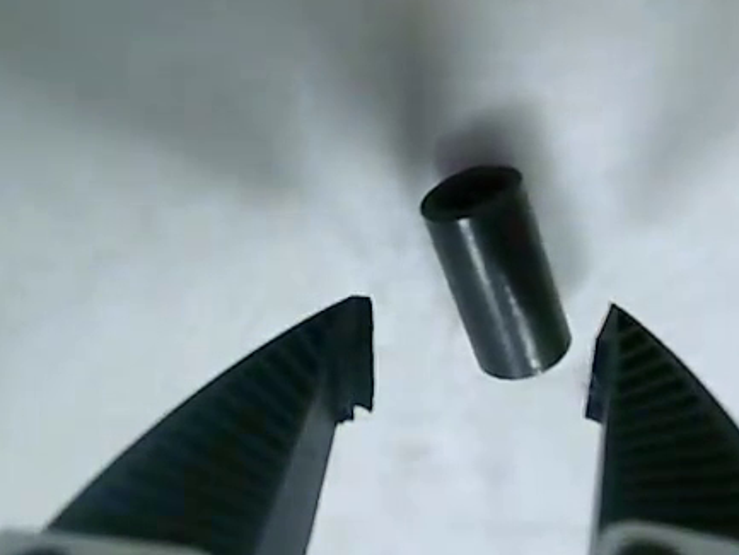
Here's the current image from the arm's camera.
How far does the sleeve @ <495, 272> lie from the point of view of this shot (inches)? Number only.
5.0

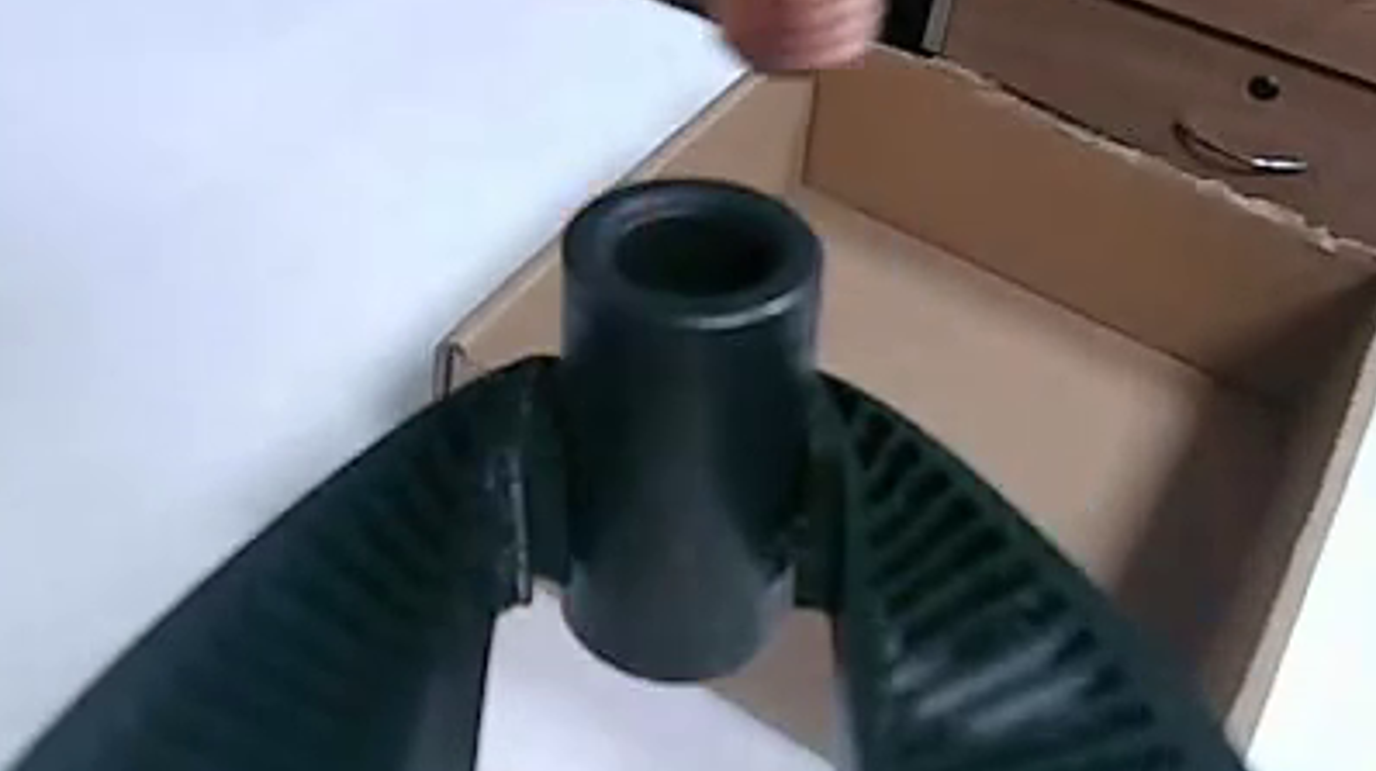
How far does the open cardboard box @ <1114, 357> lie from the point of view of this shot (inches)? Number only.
15.1

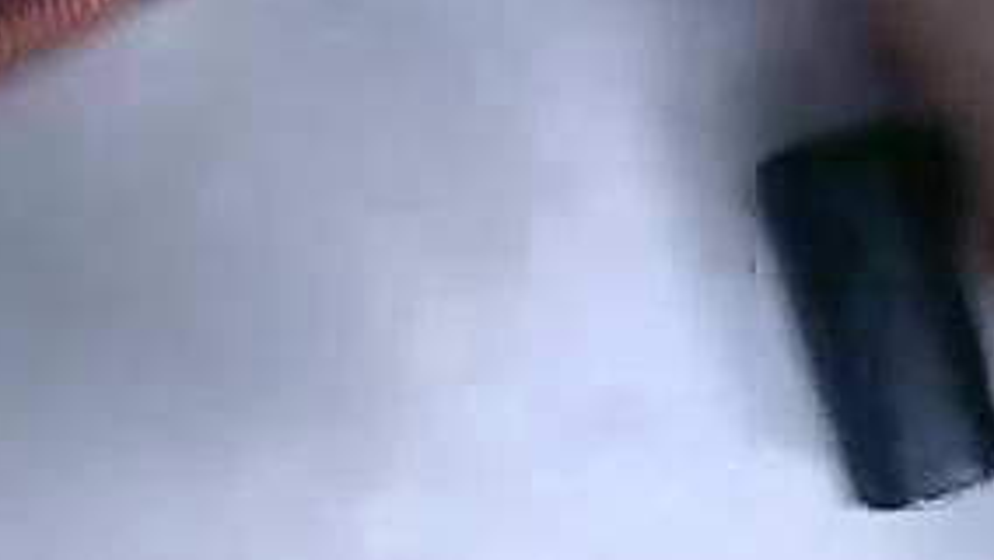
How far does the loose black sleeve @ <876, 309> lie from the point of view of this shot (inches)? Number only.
5.7

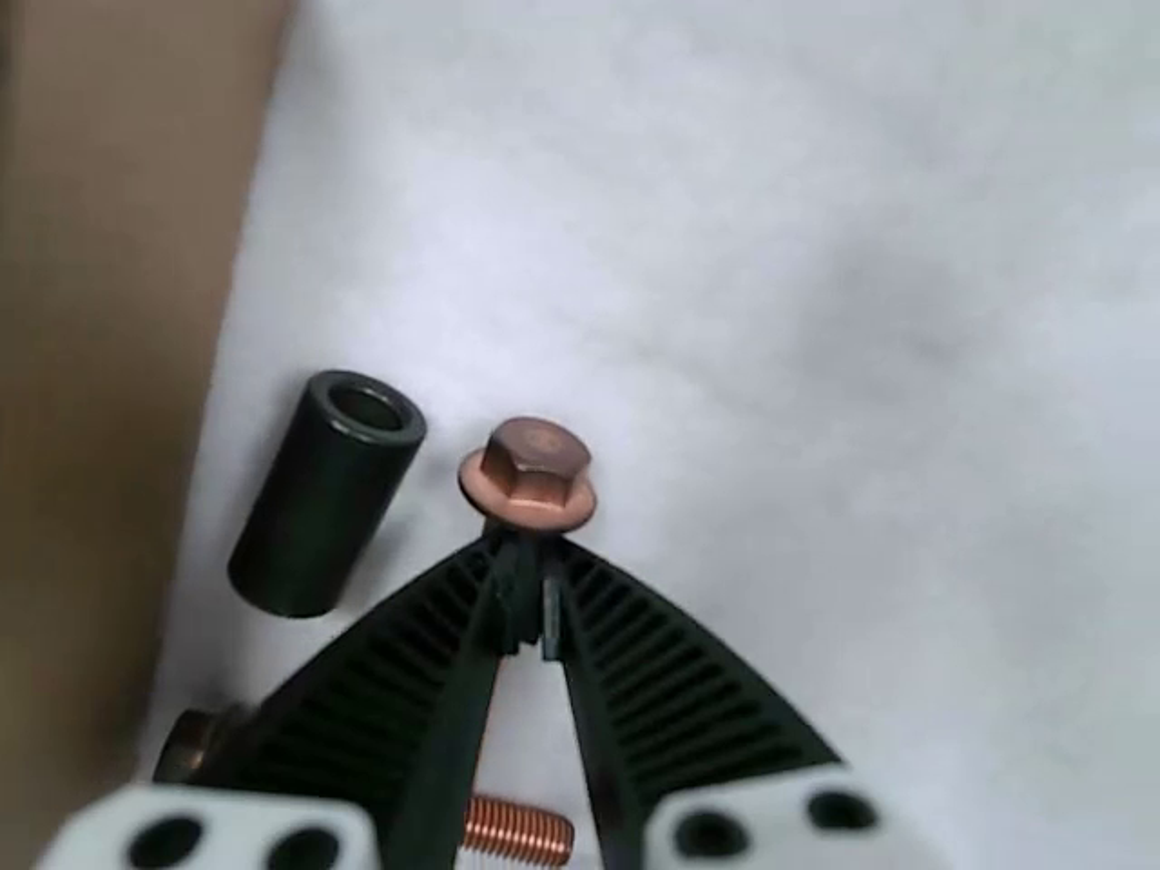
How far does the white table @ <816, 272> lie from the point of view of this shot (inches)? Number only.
4.4

